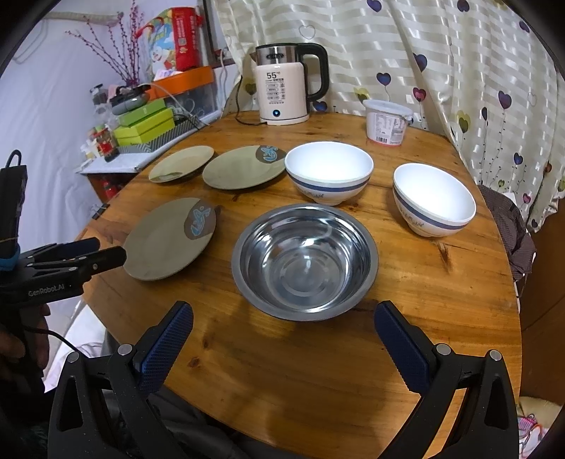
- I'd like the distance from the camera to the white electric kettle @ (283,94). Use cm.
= 47.0
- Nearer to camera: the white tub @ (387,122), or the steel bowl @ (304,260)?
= steel bowl
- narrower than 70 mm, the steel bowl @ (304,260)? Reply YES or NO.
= NO
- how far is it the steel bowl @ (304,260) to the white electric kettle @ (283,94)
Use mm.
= 469
